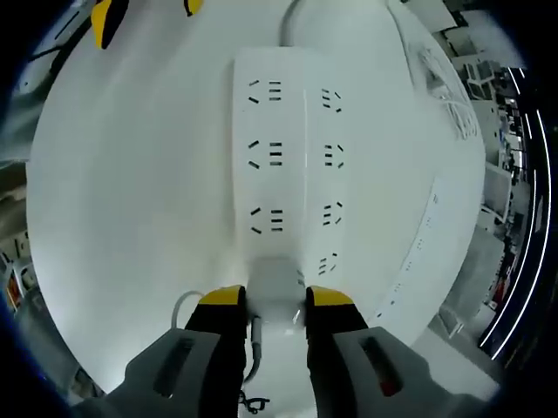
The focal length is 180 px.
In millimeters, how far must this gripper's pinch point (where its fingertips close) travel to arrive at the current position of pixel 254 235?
46

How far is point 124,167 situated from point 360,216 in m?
0.226

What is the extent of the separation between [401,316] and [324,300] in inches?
15.25

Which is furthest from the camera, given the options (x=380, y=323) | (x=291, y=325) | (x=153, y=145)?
(x=380, y=323)

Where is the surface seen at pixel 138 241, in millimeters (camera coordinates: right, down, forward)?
(-120, 29, 123)

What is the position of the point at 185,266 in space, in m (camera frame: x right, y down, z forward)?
(-0.080, 0.050, 0.140)

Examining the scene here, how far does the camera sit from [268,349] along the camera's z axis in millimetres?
192

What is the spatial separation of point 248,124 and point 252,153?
0.020 meters

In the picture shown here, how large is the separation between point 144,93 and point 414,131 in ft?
1.011

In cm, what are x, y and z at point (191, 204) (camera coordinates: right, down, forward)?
(-6.7, -0.3, 13.2)

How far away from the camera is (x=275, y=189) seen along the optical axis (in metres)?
0.126

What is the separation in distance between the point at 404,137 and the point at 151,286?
327mm

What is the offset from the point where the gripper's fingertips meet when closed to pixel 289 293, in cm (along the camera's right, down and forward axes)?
(-0.4, -0.6, -2.8)

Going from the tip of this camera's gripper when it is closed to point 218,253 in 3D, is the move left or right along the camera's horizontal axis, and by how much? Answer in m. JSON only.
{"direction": "left", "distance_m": 0.061}

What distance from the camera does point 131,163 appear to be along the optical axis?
109mm

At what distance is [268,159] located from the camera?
12.2 cm

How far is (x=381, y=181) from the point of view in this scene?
18.0cm

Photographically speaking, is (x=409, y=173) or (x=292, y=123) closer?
(x=292, y=123)

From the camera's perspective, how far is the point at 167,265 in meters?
0.135

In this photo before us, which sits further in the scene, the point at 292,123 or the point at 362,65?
the point at 362,65

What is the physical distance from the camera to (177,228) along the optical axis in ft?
0.434

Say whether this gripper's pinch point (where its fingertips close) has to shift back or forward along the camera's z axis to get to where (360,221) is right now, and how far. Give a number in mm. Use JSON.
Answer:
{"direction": "forward", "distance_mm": 54}

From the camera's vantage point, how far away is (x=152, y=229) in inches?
4.95

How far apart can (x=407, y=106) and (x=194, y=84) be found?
0.250 m

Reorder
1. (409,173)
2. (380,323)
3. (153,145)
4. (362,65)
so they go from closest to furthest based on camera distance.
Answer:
1. (153,145)
2. (362,65)
3. (409,173)
4. (380,323)

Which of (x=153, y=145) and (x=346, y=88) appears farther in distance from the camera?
(x=346, y=88)

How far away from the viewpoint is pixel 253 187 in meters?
0.124
